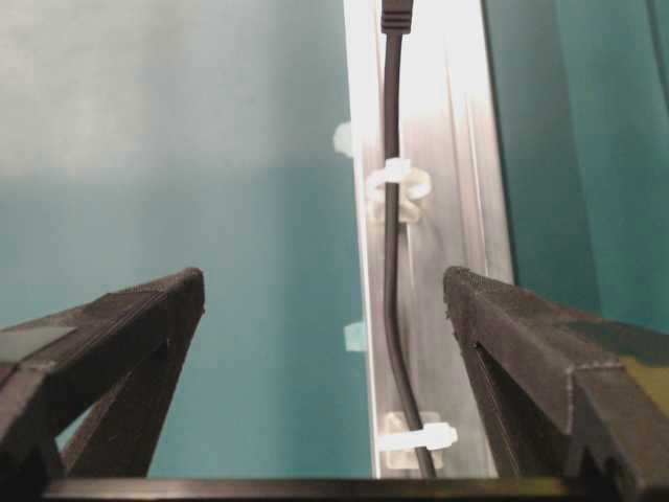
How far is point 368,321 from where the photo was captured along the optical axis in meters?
0.289

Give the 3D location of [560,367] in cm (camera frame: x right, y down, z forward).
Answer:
(3.0, 1.4, 8.9)

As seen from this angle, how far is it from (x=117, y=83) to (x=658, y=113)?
25.6 centimetres

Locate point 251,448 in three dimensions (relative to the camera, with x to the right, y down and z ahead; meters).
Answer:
(-0.033, 0.077, 0.281)

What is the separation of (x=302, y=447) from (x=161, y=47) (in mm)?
200

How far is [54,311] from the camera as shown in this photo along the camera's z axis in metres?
0.297

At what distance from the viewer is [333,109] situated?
0.320m

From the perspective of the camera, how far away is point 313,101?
322 millimetres

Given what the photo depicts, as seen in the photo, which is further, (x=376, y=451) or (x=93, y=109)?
(x=93, y=109)

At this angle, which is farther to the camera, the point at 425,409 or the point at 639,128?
the point at 639,128

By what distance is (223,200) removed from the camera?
31.0 centimetres

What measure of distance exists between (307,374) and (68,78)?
0.182m

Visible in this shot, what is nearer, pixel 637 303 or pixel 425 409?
pixel 425 409

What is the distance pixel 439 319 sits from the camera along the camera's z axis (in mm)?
271

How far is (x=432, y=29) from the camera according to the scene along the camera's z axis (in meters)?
0.308

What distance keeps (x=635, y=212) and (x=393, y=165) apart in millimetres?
125

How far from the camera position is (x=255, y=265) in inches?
11.88

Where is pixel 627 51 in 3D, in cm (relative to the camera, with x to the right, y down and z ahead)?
(14.3, -10.1, 32.6)

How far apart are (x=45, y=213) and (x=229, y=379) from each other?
0.374 ft

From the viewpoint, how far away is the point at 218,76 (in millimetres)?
326

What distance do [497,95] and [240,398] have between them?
0.595 ft
